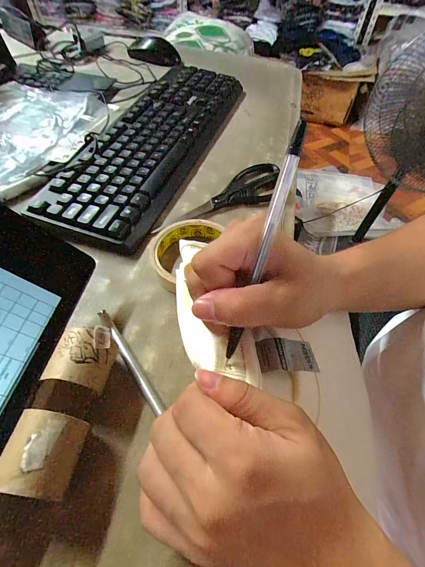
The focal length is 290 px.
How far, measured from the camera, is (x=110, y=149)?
385 millimetres

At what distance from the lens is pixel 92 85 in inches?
21.56

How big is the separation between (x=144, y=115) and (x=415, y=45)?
2291 mm

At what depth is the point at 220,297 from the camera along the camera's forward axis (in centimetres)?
15.8

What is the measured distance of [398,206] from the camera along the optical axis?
1.600m

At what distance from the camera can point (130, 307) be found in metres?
0.278

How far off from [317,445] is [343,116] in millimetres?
2548

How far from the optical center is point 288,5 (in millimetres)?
2093

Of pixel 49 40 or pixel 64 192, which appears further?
pixel 49 40

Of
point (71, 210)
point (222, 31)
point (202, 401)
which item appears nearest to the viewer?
point (202, 401)

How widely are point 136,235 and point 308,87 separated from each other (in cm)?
217.6

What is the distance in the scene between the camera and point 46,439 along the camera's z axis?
169mm

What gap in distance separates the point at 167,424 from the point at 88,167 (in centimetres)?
32.9

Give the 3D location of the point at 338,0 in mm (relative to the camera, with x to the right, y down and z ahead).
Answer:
(844, -1895, 1935)

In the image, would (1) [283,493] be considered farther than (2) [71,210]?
No

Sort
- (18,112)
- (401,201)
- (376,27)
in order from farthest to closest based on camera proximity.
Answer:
(376,27)
(401,201)
(18,112)

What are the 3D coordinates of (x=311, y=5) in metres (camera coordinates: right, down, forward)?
(0.695, -1.958, 2.032)

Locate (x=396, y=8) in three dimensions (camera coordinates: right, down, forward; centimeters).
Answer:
(122.1, -182.7, 191.8)

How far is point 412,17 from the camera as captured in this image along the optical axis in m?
1.785

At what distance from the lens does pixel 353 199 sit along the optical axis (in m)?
1.705

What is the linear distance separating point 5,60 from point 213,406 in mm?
728

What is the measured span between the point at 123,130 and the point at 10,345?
342 millimetres

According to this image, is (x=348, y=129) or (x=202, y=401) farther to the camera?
(x=348, y=129)
